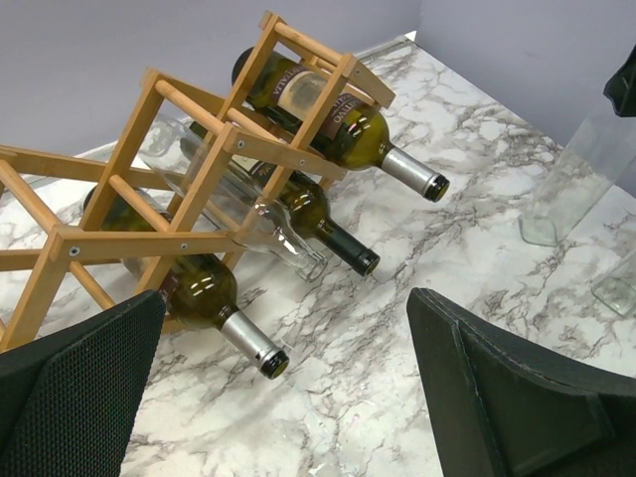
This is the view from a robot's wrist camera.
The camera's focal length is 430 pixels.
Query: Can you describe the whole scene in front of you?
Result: A light wooden rack stands on a white and grey marble-patterned surface, holding dark green bottles and a clear one with their necks pointing down to the right. Clear, see-through objects are partly visible at the right edge, along with something black. Two dark gripper fingers come in from the bottom, and plain grey walls are behind.
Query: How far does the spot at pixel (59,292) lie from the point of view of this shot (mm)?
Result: 515 mm
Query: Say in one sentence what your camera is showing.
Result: Several bottles lie in a light wooden rack on a marble-patterned surface, with dark gripper fingers reaching in from the bottom of the view.
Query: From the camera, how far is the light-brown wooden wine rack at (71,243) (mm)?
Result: 283 mm
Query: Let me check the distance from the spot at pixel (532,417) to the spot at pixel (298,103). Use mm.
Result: 445 mm
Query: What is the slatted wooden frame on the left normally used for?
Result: It is normally used for storing bottles of wine.
